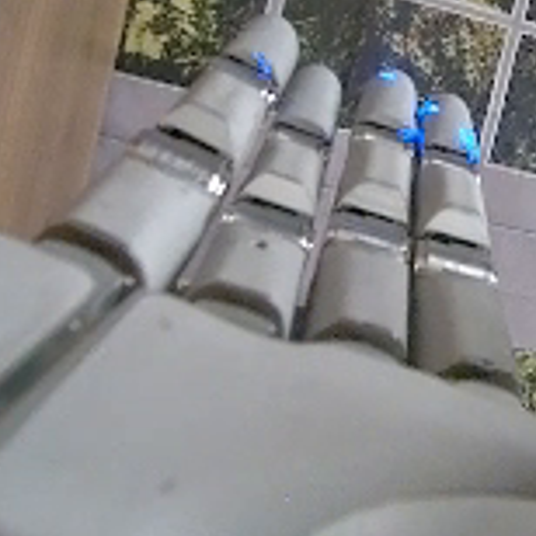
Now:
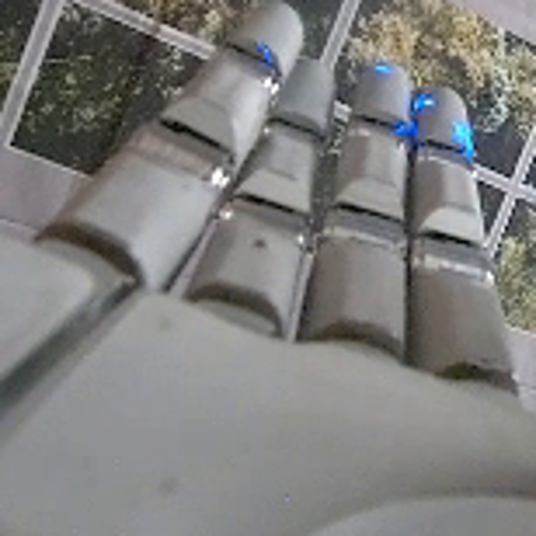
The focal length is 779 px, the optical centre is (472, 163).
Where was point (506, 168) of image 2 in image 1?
out of view
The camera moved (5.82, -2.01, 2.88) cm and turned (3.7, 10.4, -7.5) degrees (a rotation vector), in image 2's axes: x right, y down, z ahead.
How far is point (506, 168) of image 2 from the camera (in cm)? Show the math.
In image 1: out of view, so can't triangulate
Depth ≈ 70.7 cm
